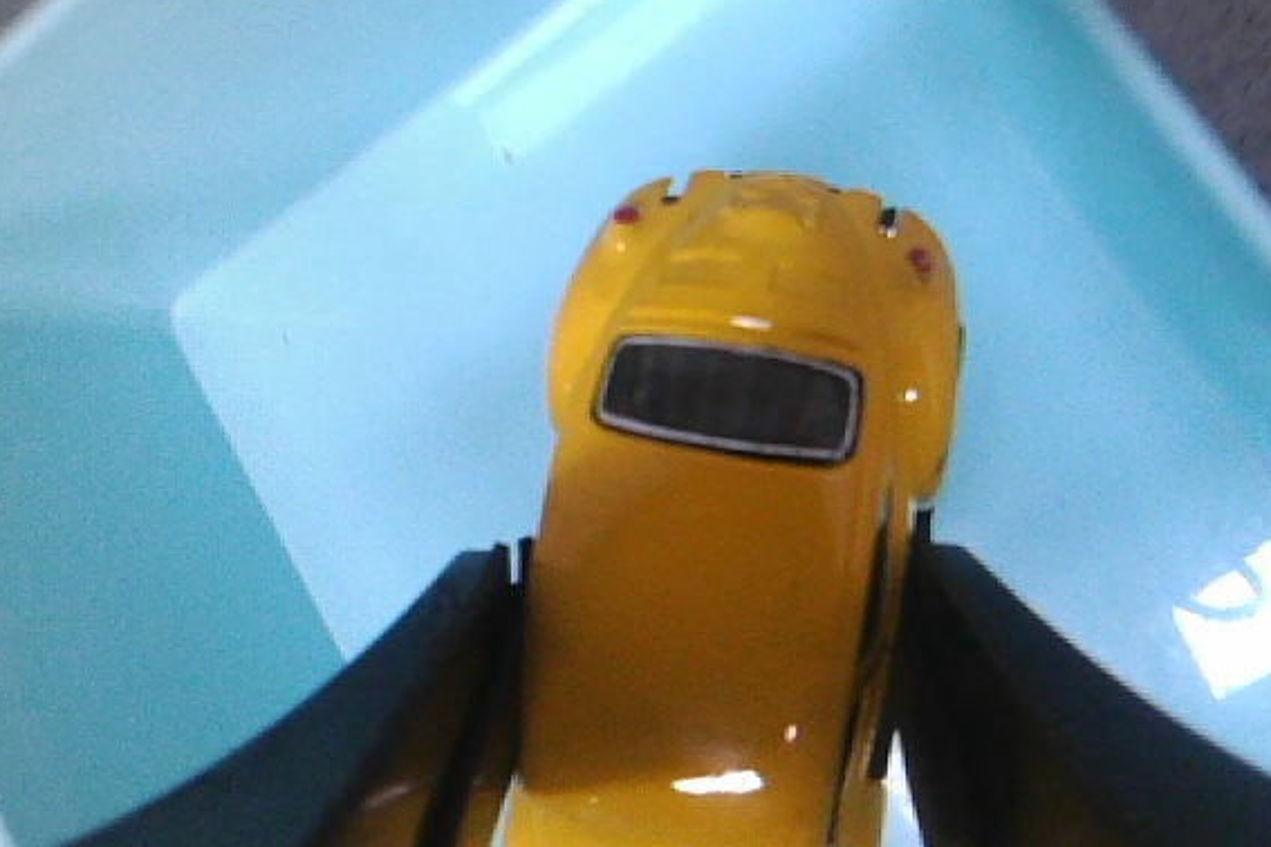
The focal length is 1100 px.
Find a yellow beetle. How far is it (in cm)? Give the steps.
Pixel: (758, 339)
Opposite edges: (536, 550), (899, 586)
Span in pixels = √((899 − 536)² + (586 − 550)²) = 365 px
True span ≈ 3.8 cm
Distance = focal length × true span ÷ span in pixels = 1100 × 3.8 ÷ 365 = 11.5 cm
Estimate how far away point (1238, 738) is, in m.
0.23
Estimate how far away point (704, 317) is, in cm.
11.6
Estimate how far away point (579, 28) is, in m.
0.28
